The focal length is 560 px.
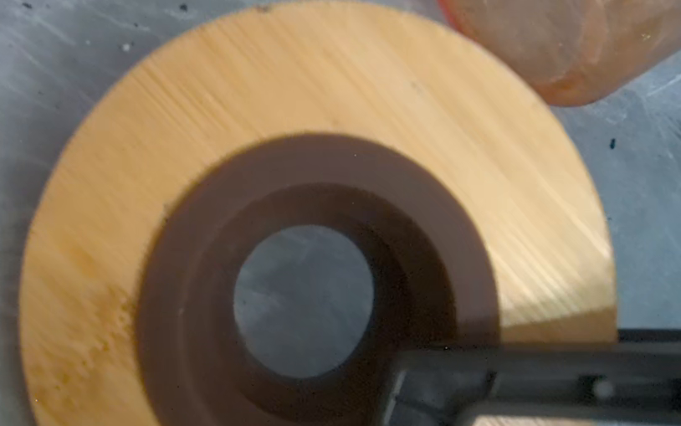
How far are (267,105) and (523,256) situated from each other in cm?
5.0

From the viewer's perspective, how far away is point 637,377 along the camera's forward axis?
0.283 feet

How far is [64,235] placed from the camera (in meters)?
0.087

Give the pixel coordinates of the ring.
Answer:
(249, 100)

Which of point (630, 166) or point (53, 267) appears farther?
point (630, 166)

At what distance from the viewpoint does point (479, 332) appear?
0.329 feet

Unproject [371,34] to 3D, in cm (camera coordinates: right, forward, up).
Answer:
(0.4, 9.8, 2.7)

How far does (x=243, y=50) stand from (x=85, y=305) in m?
0.047

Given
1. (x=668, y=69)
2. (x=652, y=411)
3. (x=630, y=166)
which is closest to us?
(x=652, y=411)

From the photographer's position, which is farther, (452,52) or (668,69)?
(668,69)

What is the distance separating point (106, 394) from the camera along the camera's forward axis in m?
0.087

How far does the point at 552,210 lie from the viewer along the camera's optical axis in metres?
0.103

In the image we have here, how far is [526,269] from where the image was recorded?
0.335ft

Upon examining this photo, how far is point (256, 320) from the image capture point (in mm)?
126

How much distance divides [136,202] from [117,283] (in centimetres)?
1.3

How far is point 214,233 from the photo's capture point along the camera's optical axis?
0.092 m

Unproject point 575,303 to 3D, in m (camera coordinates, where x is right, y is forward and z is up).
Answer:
(0.039, 0.103, -0.015)
